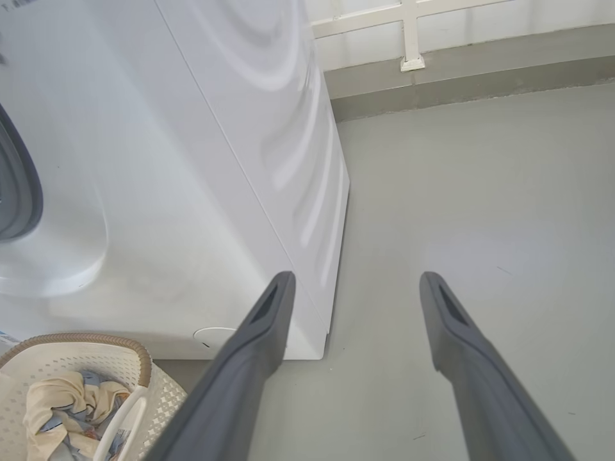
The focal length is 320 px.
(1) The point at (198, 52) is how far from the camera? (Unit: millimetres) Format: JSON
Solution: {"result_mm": 228}
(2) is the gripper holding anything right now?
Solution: No, it's empty
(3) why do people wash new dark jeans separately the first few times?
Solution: The dye can bleed onto other clothes
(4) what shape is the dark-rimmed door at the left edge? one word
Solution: Round
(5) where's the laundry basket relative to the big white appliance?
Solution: The basket is on the floor in front of the white appliance.
